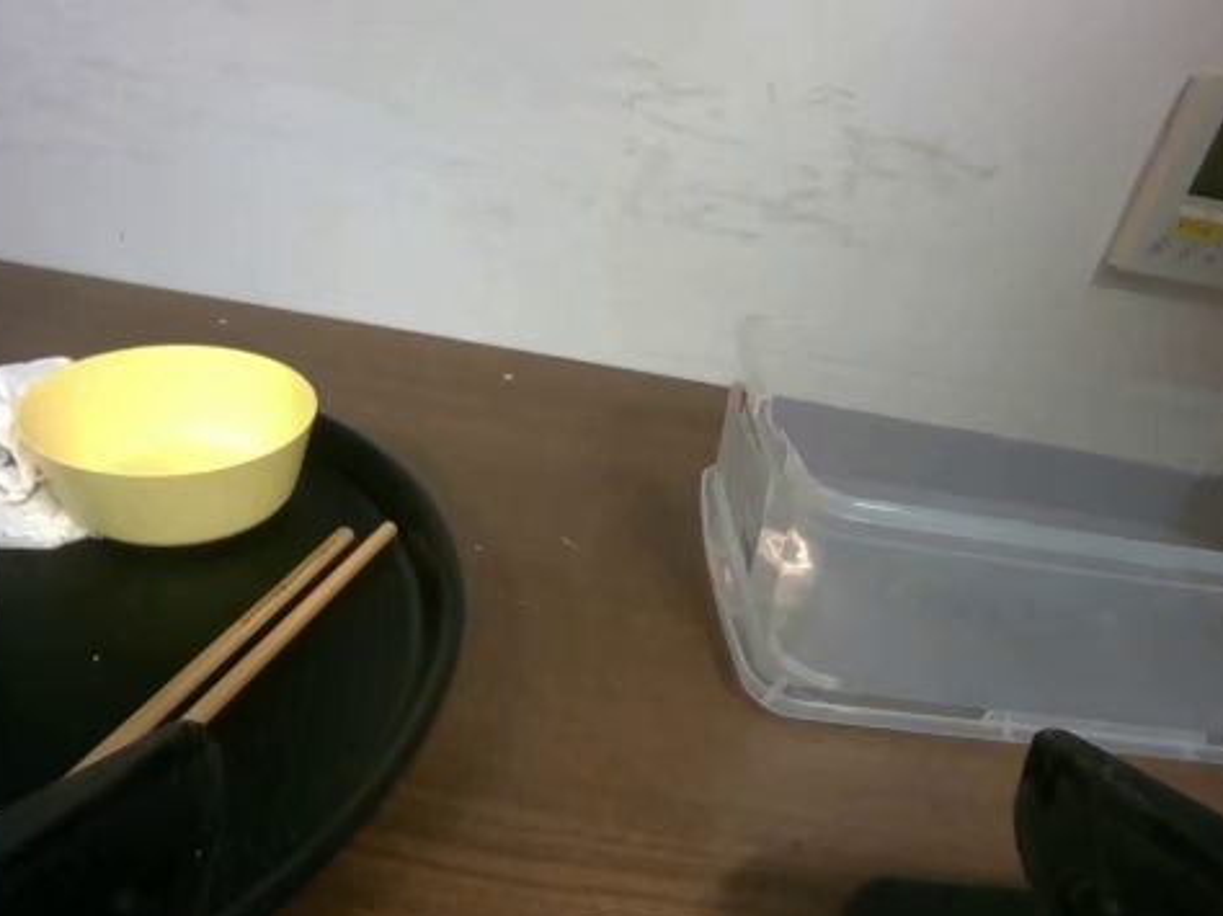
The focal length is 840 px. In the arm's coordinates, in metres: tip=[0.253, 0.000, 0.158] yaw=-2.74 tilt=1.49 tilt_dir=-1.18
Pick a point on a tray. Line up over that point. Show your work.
Tray: pixel (109, 610)
Going straight down, the gripper lands: below the picture
Error right in the picture ≈ -0.173 m
Error up in the picture ≈ 0.185 m
Picture right, in the arm's axes = (cos(yaw), sin(yaw)) = (cos(-2.74), sin(-2.74)) = (-0.920, -0.391)
Picture up, in the arm's axes = (-sin(yaw), cos(yaw)) = (0.391, -0.920)
Move = error right * picture right + error up * picture up = -0.173 * (-0.920, -0.391) + 0.185 * (0.391, -0.920) = (0.231, -0.103) m
New position = tip + move = (0.253, 0.000) + (0.231, -0.103) = (0.484, -0.103) m
Distance to move = sqrt(0.231^2 + (-0.103)^2) = 0.253 m
Already lined up (within 0.02 m)? 0.253 >= 0.02, so no
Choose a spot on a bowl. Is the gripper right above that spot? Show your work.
Bowl: pixel (166, 427)
Going straight down, the gripper lands: below the picture
Error right in the picture ≈ -0.202 m
Error up in the picture ≈ 0.298 m
Picture right, in the arm's axes = (cos(yaw), sin(yaw)) = (cos(-2.74), sin(-2.74)) = (-0.920, -0.391)
Picture up, in the arm's axes = (-sin(yaw), cos(yaw)) = (0.391, -0.920)
Move = error right * picture right + error up * picture up = -0.202 * (-0.920, -0.391) + 0.298 * (0.391, -0.920) = (0.302, -0.195) m
New position = tip + move = (0.253, 0.000) + (0.302, -0.195) = (0.555, -0.195) m
Distance to move = sqrt(0.302^2 + (-0.195)^2) = 0.359 m
Lined up (within 0.02 m)? 0.359 >= 0.02, so no
